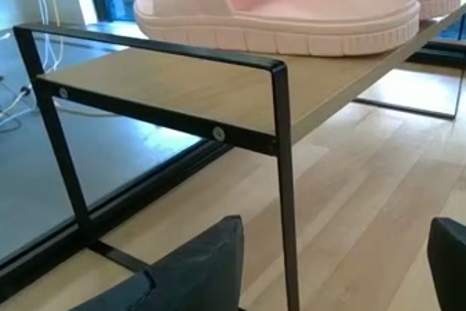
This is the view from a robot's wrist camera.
Counting only the direction the gripper points, the pink slide at (x=226, y=6) is ahead of the jaw tips by 22.4 centimeters.
To line up with the pink slide at (x=226, y=6), the gripper must shift left.
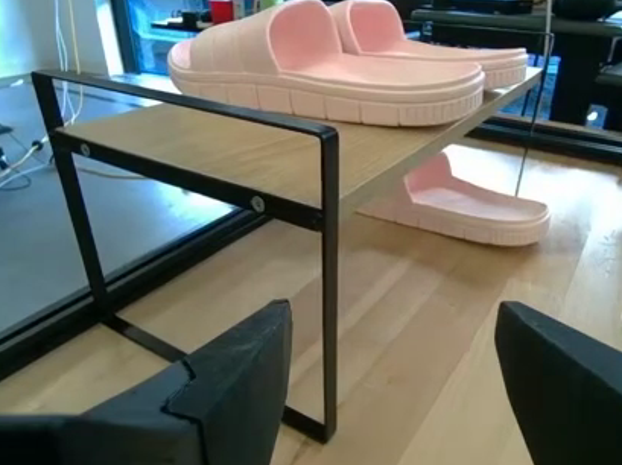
Counting only the direction the gripper points, the light pink slide at (x=265, y=61) is ahead of the jaw tips by 22.6 centimeters.
To line up with the light pink slide at (x=265, y=61), the gripper must shift left.
